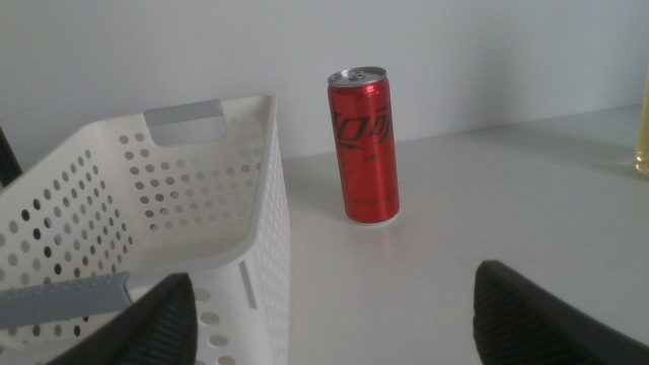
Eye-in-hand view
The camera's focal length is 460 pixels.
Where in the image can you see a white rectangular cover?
Not visible.

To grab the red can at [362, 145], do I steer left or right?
Right.

